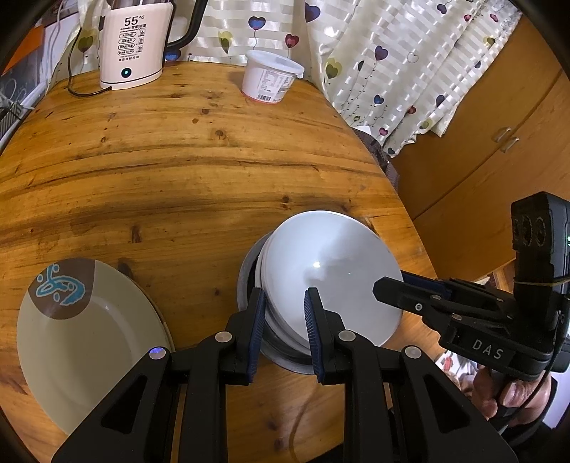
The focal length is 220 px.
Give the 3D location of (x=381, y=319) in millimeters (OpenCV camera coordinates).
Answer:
(76, 63, 149)

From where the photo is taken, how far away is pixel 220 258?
0.198 m

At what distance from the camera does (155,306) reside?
0.457 feet

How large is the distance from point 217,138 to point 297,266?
221mm

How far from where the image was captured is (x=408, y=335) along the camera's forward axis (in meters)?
0.238

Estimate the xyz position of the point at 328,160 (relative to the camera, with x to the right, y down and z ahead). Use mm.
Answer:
(76, -131, 345)

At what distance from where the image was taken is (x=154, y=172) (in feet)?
0.692

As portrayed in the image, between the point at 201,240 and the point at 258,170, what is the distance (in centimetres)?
12.3

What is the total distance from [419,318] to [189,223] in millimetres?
327

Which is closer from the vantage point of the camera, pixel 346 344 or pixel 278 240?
pixel 346 344

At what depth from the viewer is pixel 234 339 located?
77mm

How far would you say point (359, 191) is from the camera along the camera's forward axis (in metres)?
0.337

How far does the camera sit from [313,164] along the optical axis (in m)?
0.322

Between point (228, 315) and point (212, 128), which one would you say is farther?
point (212, 128)

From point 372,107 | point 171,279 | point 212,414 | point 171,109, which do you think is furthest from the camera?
point 372,107

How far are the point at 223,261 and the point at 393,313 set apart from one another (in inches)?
6.08

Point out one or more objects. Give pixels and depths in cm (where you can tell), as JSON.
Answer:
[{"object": "round wooden table", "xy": [178, 160], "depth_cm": 23.1}, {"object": "cream electric kettle", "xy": [132, 43]}, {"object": "wooden cabinet", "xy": [499, 142]}, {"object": "metal bowl", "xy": [246, 281], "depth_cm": 15.6}, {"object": "white plastic tub", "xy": [271, 78], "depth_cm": 31.8}]

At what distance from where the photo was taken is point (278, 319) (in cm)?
12.2
